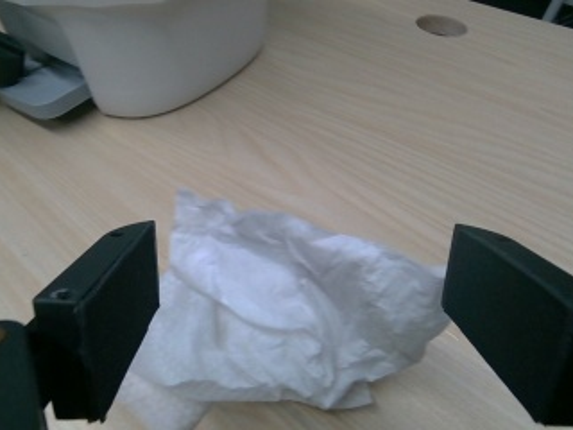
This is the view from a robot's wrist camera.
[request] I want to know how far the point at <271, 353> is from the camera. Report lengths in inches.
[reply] Roughly 5.8 inches
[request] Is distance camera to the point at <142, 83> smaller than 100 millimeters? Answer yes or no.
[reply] No
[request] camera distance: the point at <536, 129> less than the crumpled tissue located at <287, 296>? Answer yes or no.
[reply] No
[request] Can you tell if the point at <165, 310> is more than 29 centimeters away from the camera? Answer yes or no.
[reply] No
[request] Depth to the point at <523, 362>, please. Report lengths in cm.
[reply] Roughly 7.7 centimeters
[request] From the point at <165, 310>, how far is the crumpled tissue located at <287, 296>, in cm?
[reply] Roughly 5.7 centimeters
